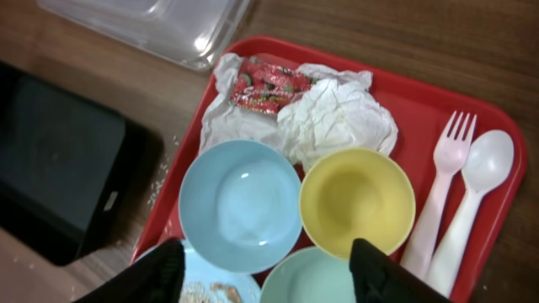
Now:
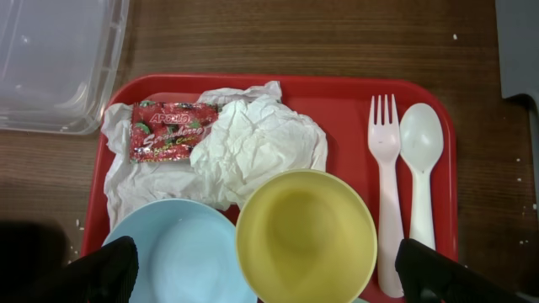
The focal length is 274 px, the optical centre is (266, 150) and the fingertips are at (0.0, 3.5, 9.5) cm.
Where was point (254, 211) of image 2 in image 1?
[317, 173]
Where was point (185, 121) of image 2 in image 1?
[281, 84]
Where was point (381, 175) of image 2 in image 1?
[435, 182]
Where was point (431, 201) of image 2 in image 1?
[474, 220]
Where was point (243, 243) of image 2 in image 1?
[303, 195]
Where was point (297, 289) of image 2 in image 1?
[333, 242]
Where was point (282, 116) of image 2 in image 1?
[365, 104]
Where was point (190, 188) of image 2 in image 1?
[269, 139]
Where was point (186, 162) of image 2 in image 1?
[271, 117]
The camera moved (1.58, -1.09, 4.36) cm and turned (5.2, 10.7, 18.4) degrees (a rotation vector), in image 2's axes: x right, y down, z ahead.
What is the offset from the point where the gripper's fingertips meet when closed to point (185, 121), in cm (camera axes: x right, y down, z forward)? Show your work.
In image 1: (281, 84)
Lens distortion: small
Without the rotation = (281, 84) rotated by (-5.2, -10.7, -18.4) degrees = (213, 116)
Disparity in x = 213 - 185 = 28 px
Pixels from centre = 213 - 266 = -53 px
Depth = (focal length · move right - pixels from centre · move ahead) / disparity = (274 · 1.58 - (-53) · 4.36) / 28 = (432.92 - (-231.08)) / 28 = 664 / 28 = 23.7 cm
Right of the camera = (x - centre x) · depth / focal length = (185 - 266) · 23.7 / 274 = -7.0 cm
Down from the camera = (y - centre y) · depth / focal length = (121 - 150) · 23.7 / 274 = -2.5 cm
Offset = (right, down, depth) - fingertips = (-7.0, -2.5, 23.7) - (0.0, 3.5, 9.5) = (-7.0, -6.0, 14.2) cm
Would closing now pinch that exact spot? no
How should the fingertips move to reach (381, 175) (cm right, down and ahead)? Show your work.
In image 1: (435, 182)
Lens distortion: small
Without the rotation = (435, 182) rotated by (-5.2, -10.7, -18.4) degrees = (377, 160)
Disparity in y = 160 - 175 = -15 px
Pixels from centre = 160 - 150 = 10 px
Depth = (focal length · move down - pixels from centre · move ahead) / disparity = (274 · (-1.09) - 10 · 4.36) / (-15) = (-298.66 - 43.6) / (-15) = -342.26 / (-15) = 22.8 cm
Right of the camera = (x - centre x) · depth / focal length = (381 - 266) · 22.8 / 274 = 9.6 cm
Down from the camera = (y - centre y) · depth / focal length = (175 - 150) · 22.8 / 274 = 2.1 cm
Offset = (right, down, depth) - fingertips = (9.6, 2.1, 22.8) - (0.0, 3.5, 9.5) = (9.6, -1.4, 13.3) cm
Would closing now pinch that exact spot? no
